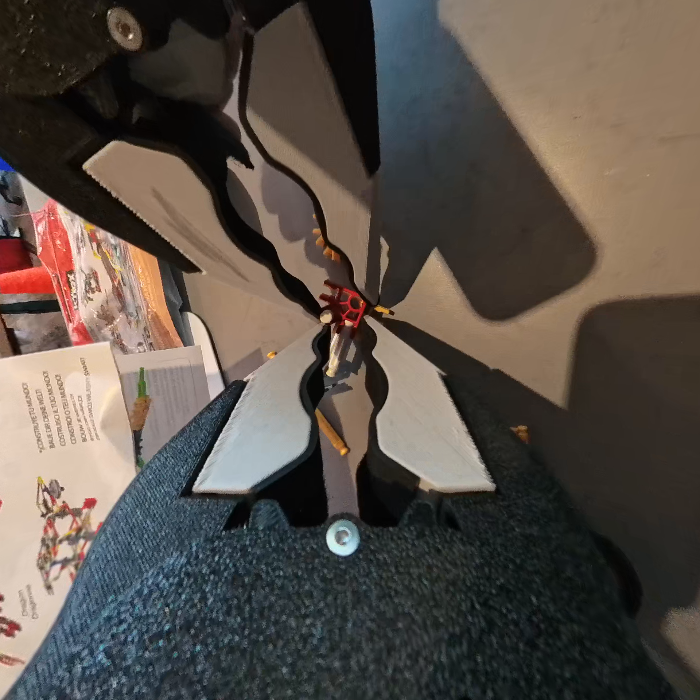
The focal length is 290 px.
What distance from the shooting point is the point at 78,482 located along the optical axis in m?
0.11

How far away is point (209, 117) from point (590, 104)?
129 millimetres

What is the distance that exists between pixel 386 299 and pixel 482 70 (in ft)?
0.32

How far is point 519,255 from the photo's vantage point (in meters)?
0.12

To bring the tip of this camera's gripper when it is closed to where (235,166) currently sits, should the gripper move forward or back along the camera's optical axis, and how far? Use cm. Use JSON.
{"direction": "forward", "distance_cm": 4.4}

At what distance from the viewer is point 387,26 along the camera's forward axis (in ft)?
0.43

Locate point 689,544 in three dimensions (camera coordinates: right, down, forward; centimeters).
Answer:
(12.7, 7.3, 11.0)

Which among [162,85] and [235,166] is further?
[235,166]

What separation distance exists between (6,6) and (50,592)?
0.17 metres

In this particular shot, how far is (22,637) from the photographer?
0.11 meters

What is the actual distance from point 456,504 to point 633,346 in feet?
0.33

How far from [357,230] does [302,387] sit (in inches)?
2.35

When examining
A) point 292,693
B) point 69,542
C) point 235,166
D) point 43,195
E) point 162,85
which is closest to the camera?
point 292,693

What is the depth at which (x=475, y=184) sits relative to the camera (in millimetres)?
124

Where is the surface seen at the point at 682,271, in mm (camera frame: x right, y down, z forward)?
(110, -26, 97)

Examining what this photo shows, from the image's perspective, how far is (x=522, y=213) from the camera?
117 millimetres

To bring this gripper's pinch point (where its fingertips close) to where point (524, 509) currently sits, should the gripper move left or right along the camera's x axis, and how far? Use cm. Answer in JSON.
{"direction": "right", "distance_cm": 3.5}

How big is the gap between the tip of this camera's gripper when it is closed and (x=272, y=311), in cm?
7.8

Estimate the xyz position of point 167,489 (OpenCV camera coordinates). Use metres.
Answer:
(-0.039, 0.030, 0.063)

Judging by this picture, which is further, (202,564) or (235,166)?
(235,166)

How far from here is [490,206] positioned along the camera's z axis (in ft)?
0.40

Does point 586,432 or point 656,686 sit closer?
point 656,686

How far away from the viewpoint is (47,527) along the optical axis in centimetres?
11.0

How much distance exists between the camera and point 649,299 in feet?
0.34

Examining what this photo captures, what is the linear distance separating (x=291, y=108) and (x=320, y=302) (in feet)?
0.35

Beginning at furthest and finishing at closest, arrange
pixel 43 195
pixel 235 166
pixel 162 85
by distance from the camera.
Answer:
pixel 43 195
pixel 235 166
pixel 162 85

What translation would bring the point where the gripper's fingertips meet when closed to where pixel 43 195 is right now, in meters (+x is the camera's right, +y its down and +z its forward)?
(-0.423, -0.197, 0.254)
